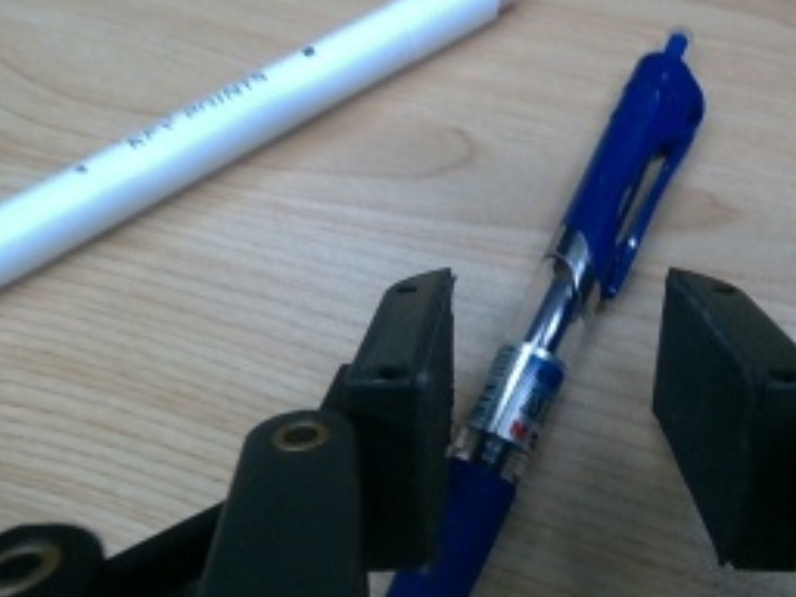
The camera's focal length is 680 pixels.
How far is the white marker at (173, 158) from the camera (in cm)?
11.8
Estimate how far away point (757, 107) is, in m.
0.136
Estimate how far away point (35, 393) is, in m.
0.118
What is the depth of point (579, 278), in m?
0.112
